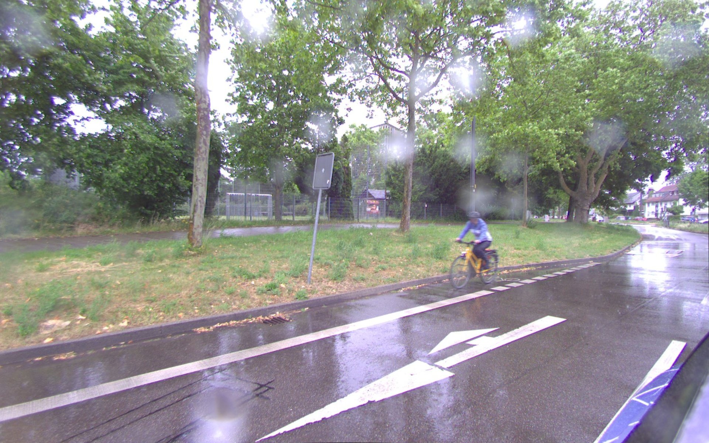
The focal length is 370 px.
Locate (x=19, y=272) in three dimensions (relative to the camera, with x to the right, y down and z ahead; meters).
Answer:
(-5.42, 0.88, 6.02)

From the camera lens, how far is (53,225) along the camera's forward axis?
463 inches

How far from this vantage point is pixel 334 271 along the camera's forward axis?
7668mm

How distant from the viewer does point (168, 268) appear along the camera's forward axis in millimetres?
6920

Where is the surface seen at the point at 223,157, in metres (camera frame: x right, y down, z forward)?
(-6.37, -2.90, 18.44)

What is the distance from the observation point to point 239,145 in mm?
19201

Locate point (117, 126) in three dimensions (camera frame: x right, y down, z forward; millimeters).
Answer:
(-8790, -3323, 13879)

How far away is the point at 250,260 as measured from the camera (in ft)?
26.2

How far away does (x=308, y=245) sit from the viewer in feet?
34.6

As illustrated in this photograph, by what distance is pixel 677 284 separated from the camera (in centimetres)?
825

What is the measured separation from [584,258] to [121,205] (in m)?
16.8

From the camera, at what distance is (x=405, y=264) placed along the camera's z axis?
30.7 feet

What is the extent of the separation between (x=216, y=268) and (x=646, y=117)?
102 feet

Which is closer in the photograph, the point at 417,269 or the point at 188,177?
the point at 417,269

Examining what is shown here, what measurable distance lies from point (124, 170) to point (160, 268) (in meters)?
8.48

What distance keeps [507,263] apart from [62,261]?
10802 mm

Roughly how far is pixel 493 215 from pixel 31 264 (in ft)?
136

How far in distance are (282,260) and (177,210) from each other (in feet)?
198

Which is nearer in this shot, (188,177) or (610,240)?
(188,177)

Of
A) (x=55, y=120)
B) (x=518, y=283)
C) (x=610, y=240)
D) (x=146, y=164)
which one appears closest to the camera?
(x=518, y=283)

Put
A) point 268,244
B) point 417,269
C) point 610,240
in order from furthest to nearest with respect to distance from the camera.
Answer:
point 610,240, point 268,244, point 417,269

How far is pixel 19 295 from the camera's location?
507cm

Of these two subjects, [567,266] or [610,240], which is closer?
[567,266]
